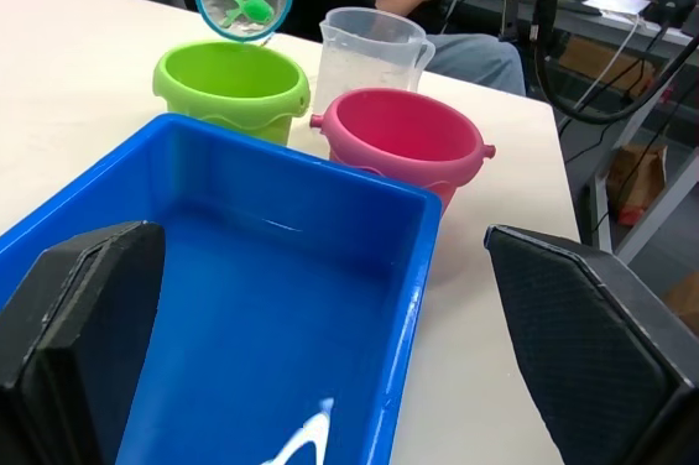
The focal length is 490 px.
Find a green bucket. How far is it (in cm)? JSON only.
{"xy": [244, 88], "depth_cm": 43.6}
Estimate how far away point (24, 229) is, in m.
0.231
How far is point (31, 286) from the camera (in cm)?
6.5
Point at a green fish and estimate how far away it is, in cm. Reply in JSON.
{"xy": [257, 9], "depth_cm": 40.7}
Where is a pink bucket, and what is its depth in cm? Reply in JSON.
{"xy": [392, 132], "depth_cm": 40.7}
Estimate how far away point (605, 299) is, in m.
0.067
